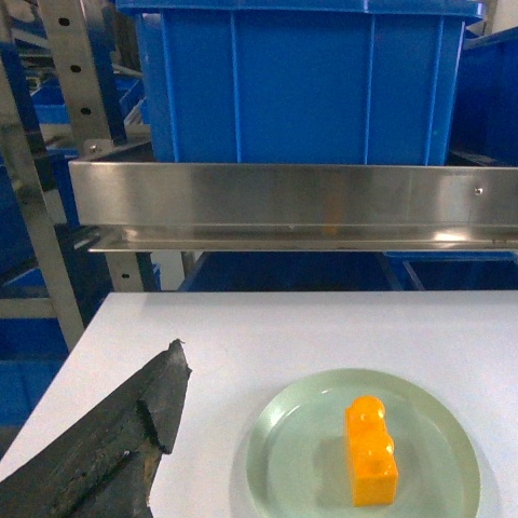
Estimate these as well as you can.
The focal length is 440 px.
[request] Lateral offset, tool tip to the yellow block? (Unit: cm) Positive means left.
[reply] -2.9
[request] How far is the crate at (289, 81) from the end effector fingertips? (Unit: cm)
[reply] 39.6
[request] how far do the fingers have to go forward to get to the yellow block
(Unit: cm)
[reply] 11.5
